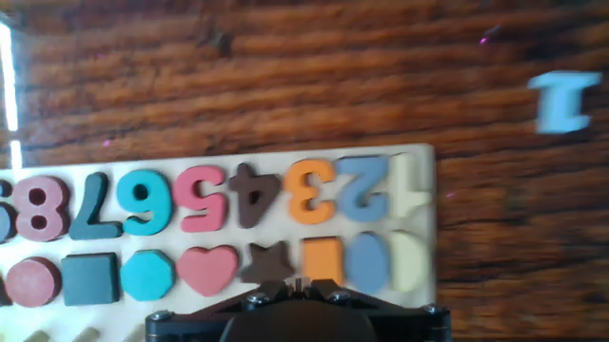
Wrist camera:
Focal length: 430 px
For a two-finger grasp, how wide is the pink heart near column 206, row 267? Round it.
5 cm.
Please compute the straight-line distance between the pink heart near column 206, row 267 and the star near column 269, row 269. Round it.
6 cm.
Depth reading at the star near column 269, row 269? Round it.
38 cm.
